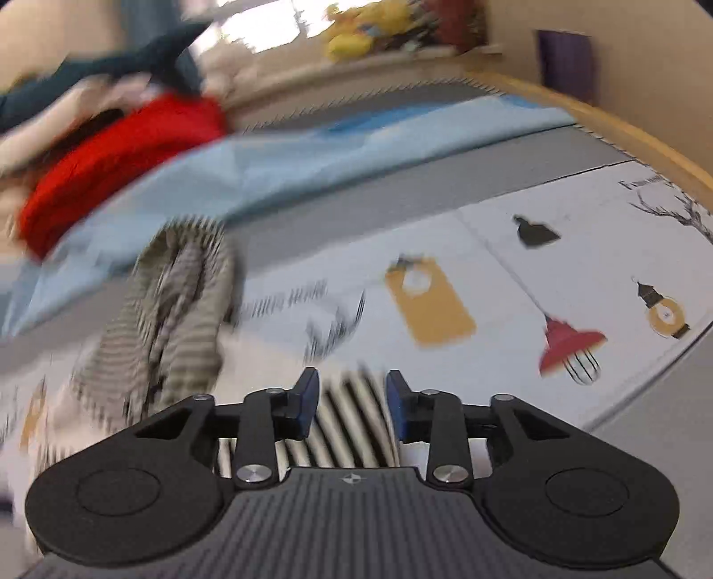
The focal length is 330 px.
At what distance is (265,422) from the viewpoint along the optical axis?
0.248ft

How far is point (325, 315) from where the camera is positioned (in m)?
0.336

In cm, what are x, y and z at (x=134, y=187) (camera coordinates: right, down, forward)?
(-43.4, -21.7, 50.1)

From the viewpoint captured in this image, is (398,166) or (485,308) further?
(398,166)

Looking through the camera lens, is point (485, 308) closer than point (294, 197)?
Yes

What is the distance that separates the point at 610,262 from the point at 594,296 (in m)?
0.060

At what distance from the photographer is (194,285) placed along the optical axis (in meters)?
0.387

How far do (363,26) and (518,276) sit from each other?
109.7 cm

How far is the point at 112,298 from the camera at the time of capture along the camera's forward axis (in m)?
0.504

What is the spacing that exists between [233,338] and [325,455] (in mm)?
181

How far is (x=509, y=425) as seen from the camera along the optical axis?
7.2 centimetres

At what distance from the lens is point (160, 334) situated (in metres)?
0.348

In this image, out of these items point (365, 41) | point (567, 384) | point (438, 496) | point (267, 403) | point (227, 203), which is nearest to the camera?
point (438, 496)

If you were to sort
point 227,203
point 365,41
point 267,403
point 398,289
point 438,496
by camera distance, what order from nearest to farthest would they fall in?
point 438,496 < point 267,403 < point 398,289 < point 227,203 < point 365,41

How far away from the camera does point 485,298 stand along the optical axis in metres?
0.297

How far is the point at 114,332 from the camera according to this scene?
1.305ft

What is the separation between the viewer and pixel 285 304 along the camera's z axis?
36.4cm

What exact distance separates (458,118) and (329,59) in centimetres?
62.4

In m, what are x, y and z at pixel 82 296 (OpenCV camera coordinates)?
(-0.609, -0.009, 0.535)

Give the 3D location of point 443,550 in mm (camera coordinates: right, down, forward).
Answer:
(12, 37, 38)

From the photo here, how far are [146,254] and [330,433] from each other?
42.0 centimetres

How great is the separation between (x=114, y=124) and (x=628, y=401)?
1.017 m

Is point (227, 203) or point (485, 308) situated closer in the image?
point (485, 308)
